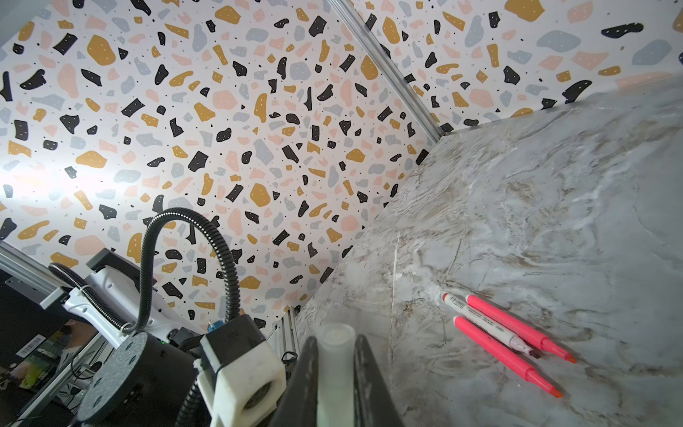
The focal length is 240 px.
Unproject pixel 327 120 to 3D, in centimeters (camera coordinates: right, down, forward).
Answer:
(-2.7, -26.4, 74.7)

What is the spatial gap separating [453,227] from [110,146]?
0.85 meters

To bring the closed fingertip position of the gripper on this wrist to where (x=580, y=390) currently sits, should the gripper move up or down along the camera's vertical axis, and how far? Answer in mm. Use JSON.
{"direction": "down", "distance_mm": 98}

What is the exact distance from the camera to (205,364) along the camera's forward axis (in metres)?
0.14

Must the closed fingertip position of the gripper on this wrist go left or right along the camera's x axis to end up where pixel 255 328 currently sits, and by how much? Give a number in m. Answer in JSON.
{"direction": "left", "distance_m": 0.050}

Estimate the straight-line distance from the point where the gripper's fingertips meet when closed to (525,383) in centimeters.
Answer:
26.5

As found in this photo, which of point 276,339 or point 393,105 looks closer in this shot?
point 276,339

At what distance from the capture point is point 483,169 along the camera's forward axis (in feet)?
1.67

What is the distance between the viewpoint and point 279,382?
14.0 cm

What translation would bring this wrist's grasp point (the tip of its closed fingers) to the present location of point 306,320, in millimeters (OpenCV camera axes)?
(-78, 224, 550)

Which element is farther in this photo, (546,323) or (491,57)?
(491,57)

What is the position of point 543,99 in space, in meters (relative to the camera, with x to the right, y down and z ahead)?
(0.440, -0.222, 0.509)

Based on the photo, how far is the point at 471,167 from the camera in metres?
0.55

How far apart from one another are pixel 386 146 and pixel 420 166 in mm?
128

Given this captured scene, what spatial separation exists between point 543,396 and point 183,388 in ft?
1.05

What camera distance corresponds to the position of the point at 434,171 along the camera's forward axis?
661mm

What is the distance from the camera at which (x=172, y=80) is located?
2.109ft

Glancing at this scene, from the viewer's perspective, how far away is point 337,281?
0.66m

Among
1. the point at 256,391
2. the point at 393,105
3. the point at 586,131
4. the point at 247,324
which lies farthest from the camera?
the point at 393,105

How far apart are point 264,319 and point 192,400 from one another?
0.64 meters

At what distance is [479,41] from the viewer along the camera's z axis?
51.8 centimetres

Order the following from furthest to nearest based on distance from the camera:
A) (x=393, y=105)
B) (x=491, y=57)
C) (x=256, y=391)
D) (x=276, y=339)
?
(x=393, y=105) → (x=276, y=339) → (x=491, y=57) → (x=256, y=391)

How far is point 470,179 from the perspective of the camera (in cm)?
51.9

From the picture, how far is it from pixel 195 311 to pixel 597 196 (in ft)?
2.95

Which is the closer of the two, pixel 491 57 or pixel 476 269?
pixel 476 269

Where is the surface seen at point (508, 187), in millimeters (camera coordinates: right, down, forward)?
(306, -40, 426)

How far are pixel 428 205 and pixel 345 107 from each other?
39.3 centimetres
